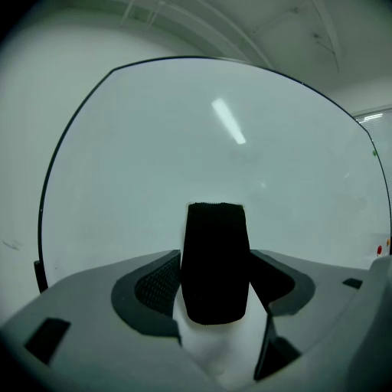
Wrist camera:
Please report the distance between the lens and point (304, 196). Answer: 0.12 m.
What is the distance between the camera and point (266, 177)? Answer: 0.13 m.
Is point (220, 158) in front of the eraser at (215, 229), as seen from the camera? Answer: No.
